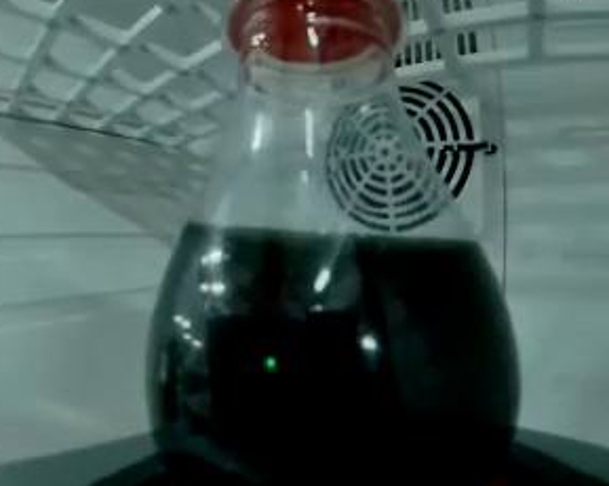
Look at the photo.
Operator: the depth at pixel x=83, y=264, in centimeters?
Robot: Approx. 19.7 cm
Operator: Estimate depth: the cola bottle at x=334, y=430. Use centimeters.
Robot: Approx. 6.1 cm
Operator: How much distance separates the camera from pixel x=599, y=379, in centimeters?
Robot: Approx. 10.1 cm
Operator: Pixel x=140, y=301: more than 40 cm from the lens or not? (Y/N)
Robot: N
